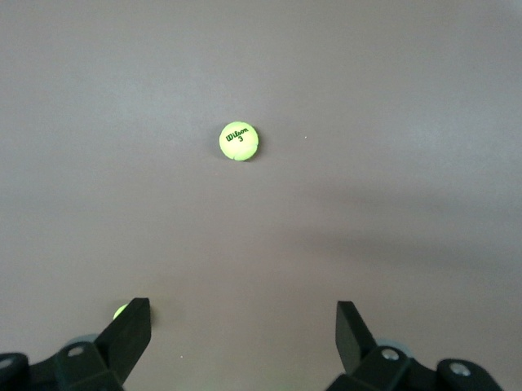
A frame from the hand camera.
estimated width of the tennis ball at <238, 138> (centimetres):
6.6
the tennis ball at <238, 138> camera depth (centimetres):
53.9
